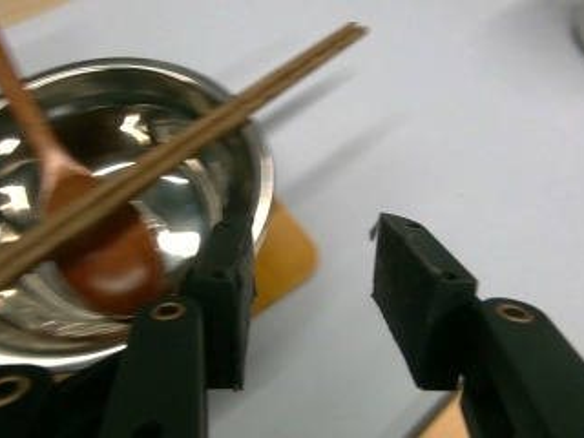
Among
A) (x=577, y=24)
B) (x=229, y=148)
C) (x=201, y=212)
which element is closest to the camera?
(x=229, y=148)

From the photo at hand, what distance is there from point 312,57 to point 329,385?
0.15 metres

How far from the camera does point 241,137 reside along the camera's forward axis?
0.542ft

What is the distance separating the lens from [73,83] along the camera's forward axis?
0.575 ft

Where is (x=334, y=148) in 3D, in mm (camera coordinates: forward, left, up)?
(224, -24, 40)

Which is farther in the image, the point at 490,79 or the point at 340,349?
the point at 490,79

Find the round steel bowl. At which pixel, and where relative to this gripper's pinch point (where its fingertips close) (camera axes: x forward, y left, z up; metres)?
[112, 130], offset (0.074, 0.093, 0.050)

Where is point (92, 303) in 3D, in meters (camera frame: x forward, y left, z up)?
(0.157, 0.081, -0.034)

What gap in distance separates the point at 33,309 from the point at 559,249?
24.4cm

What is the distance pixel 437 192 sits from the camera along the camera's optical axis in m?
0.21

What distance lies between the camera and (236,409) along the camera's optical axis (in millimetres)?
162

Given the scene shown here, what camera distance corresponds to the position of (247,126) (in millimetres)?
165

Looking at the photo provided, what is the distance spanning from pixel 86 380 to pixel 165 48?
241 millimetres

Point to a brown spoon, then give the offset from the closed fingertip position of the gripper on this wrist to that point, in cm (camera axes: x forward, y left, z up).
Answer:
(90,247), offset (4.4, 8.8, -0.4)

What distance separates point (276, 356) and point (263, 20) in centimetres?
22.0

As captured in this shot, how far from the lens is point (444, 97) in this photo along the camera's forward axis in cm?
24.6

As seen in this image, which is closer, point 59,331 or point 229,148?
point 59,331

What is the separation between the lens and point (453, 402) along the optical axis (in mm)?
162

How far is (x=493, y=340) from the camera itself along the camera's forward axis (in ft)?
0.21
